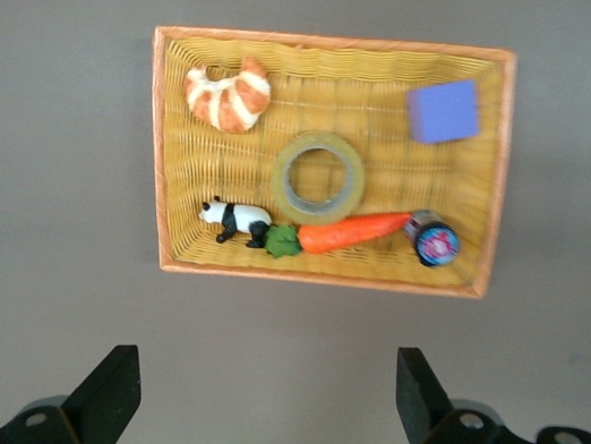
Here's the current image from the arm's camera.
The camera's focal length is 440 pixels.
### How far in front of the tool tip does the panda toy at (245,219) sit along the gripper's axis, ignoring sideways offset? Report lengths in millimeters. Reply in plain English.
Along the tool axis, the panda toy at (245,219) sits beyond the tool tip by 387 mm.

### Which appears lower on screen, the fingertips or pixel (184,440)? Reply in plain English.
In the 2D image, pixel (184,440) appears lower than the fingertips.

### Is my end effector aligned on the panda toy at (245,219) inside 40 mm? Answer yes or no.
no

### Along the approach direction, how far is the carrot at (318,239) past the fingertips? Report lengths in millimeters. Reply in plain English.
The forward distance from the fingertips along the tool axis to the carrot at (318,239) is 381 mm.

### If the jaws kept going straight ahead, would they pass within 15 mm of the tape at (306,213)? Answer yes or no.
no

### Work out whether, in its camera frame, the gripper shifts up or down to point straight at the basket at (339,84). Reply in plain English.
To aim directly at the basket at (339,84), the end effector must shift, in its own camera frame, up.

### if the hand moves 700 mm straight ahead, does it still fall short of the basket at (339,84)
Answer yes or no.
no

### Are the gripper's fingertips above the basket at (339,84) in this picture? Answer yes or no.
No.

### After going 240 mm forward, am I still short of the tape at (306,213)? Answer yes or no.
yes

